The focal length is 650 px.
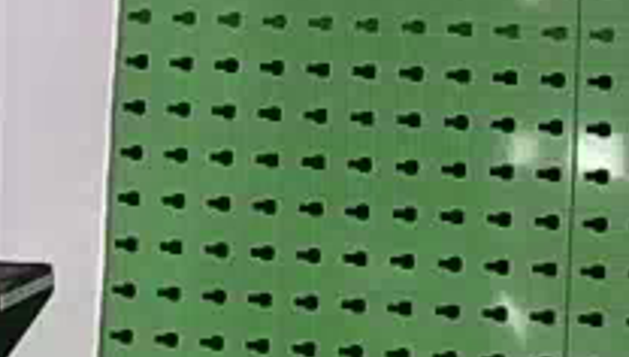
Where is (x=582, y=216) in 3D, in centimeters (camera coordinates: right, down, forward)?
(27.9, 3.9, 68.0)

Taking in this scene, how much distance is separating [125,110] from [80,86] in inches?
2.11

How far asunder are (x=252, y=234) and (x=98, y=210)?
6.57 inches

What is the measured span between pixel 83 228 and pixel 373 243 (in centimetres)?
30.6

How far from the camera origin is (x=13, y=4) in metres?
0.670

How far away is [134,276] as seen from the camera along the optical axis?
0.721m

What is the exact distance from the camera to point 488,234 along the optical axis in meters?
0.689

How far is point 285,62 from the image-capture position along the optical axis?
69.4 centimetres

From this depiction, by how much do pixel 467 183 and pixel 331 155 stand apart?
146mm

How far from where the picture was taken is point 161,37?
704 millimetres

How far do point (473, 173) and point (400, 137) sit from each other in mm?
85

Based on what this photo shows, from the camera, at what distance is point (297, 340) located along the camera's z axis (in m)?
0.711

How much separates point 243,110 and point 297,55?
0.083m

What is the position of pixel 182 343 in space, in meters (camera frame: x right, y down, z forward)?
(-0.140, 0.174, 0.722)

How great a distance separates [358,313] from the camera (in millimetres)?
705

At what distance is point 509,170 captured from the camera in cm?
69.8

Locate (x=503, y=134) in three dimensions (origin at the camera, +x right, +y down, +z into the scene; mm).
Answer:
(199, -47, 680)

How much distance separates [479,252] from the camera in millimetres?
691
